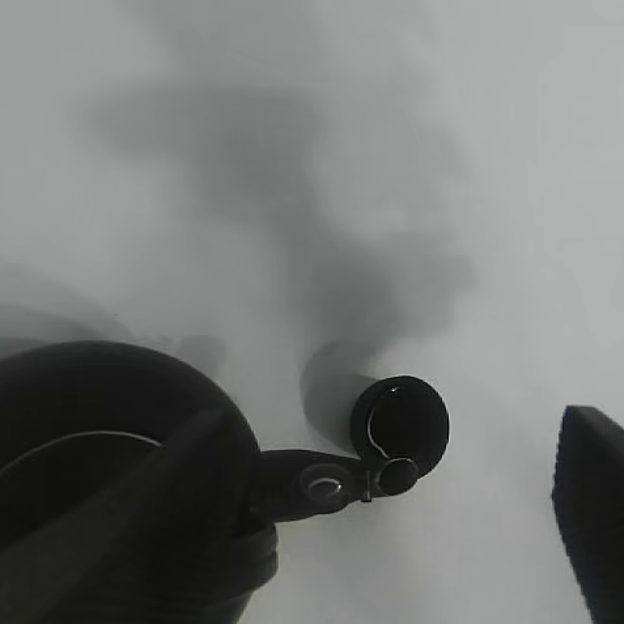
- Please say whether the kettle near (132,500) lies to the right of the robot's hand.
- No.
